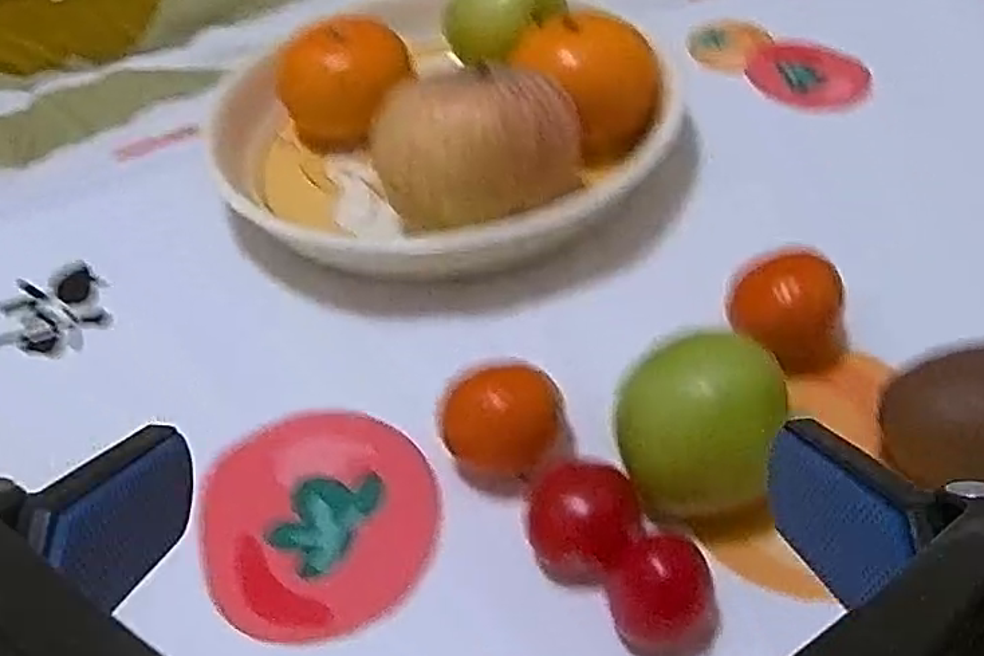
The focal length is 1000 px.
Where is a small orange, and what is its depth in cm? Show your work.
Location: (504, 416)
Opposite edges: (449, 453), (560, 393)
Apparent size = √((560 − 449)² + (453 − 393)²) = 126 px
True size ≈ 3.6 cm
Depth = focal length × true size ÷ apparent size = 1000 × 3.6 ÷ 126 = 28.6 cm
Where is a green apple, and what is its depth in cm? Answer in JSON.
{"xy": [699, 403], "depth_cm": 25.6}
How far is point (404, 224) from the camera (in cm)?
38.6
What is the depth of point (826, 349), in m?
0.322
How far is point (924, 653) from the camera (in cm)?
6.9
